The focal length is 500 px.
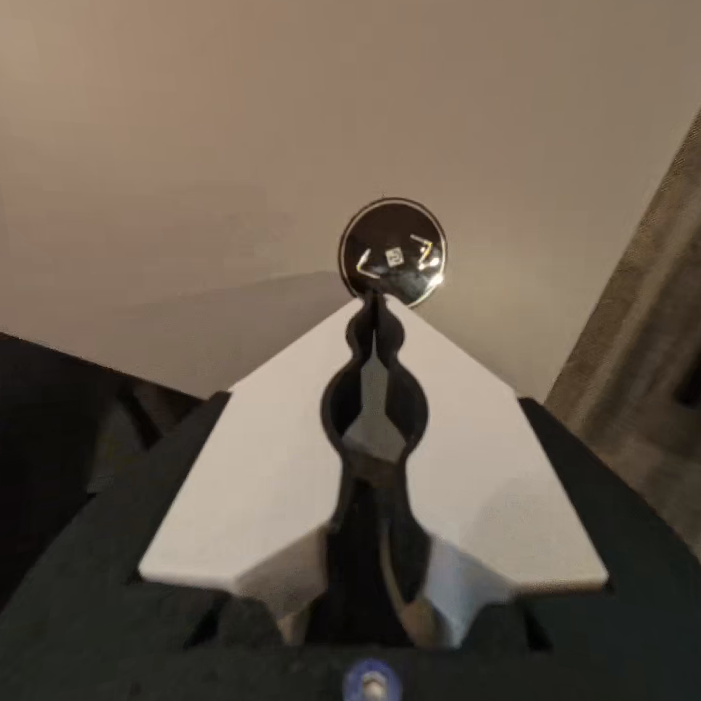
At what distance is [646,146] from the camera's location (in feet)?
0.521

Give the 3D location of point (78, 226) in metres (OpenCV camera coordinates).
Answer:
(-0.075, -0.035, 0.144)

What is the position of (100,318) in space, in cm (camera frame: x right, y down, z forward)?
(-7.3, -1.0, 15.2)

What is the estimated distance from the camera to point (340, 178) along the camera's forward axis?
0.149 meters

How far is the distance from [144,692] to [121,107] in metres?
0.140

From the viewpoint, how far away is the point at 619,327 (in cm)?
129.0

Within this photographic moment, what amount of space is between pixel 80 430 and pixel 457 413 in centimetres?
36.1

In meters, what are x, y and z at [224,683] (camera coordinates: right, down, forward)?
(-0.012, 0.033, 0.051)

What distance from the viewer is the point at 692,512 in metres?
1.531

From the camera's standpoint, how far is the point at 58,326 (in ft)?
0.494

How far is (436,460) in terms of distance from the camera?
0.264 ft

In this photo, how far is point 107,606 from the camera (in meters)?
0.063

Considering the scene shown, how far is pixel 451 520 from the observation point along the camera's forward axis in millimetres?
71

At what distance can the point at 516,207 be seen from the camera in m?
0.157
